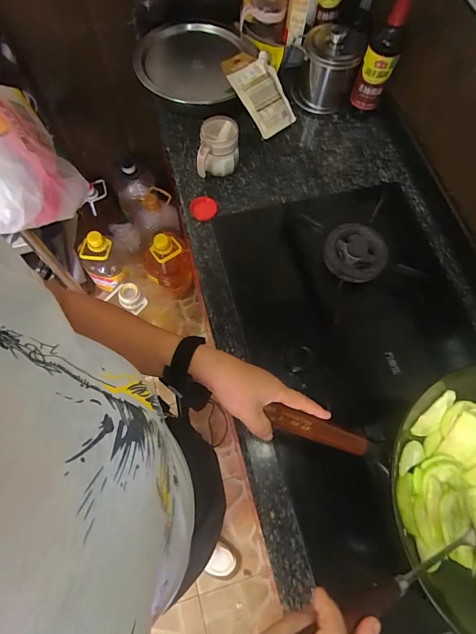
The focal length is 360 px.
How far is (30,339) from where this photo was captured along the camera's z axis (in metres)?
0.229

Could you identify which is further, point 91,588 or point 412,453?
point 412,453

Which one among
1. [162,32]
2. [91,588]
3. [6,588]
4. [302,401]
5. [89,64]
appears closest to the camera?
[6,588]

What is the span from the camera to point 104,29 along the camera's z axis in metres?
0.965

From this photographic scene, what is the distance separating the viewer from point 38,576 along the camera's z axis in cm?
16.8

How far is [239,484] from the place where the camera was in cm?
124.3

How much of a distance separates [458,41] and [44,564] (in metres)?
0.970

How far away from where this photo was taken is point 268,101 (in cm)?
83.1

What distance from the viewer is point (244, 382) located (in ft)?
1.334

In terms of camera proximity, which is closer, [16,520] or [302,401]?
[16,520]

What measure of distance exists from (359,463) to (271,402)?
15.25 inches

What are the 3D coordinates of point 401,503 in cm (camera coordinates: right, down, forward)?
(22.1, 25.2, 48.3)

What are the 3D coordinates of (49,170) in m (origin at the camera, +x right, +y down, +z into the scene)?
(-0.375, -0.293, 0.708)

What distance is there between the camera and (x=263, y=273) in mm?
788

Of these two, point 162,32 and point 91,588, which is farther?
point 162,32

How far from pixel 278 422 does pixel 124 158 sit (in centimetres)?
138.7

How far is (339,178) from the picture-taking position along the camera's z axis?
2.792ft

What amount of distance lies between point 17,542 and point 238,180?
792 millimetres

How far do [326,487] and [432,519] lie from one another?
0.265 m

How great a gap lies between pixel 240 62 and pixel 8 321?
84.4cm

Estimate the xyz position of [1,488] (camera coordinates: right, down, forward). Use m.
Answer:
(-0.112, 0.081, 0.168)

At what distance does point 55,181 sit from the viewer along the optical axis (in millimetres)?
722

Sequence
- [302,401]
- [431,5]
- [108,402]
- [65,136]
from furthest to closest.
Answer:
[65,136] > [431,5] > [302,401] > [108,402]
